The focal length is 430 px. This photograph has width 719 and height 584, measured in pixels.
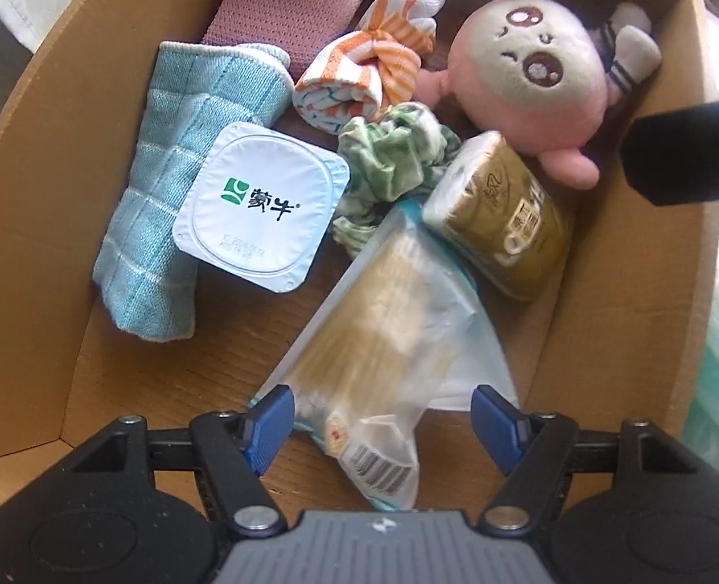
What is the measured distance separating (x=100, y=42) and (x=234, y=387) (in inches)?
7.53

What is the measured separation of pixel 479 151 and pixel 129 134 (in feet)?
0.619

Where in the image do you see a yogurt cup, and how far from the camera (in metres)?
(258, 202), 0.171 metres

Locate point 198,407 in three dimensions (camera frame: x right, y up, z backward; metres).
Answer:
(-0.089, -0.063, -0.218)

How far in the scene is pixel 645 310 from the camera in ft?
0.468

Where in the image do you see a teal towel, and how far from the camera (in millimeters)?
(184, 181), 177 millimeters

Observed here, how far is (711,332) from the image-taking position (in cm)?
12.4

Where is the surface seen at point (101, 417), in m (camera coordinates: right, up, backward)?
(-0.158, -0.075, -0.216)

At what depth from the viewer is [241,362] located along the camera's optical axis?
8.63 inches

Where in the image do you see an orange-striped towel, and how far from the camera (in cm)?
[373, 60], 20.1 cm

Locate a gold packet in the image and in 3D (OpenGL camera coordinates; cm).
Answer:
[503,215], at (6.7, 3.6, -18.9)

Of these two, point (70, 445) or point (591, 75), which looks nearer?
point (591, 75)

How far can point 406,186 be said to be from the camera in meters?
0.191

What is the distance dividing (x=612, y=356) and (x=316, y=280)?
150 millimetres

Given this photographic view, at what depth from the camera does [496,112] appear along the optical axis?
19.4cm

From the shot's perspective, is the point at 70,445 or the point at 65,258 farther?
the point at 70,445

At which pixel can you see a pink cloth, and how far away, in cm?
[287,4], 21.2 cm

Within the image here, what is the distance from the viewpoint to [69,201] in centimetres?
17.6

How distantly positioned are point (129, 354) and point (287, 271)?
0.126 meters

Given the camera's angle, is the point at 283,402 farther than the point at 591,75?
No

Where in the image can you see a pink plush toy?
[533, 73]

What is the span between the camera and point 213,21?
22.3 cm

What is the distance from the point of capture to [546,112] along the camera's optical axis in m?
0.182
